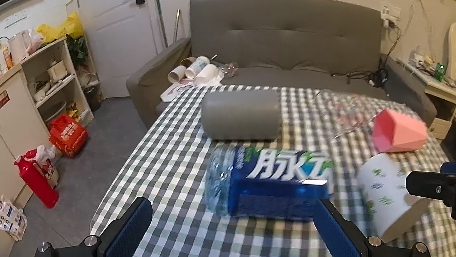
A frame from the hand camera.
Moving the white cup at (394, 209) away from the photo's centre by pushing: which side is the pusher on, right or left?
left
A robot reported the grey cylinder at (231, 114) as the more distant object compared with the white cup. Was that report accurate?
yes
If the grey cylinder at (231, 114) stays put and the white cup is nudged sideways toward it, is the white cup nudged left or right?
left
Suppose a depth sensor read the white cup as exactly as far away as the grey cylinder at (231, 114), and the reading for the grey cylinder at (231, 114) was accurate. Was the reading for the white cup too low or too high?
too high
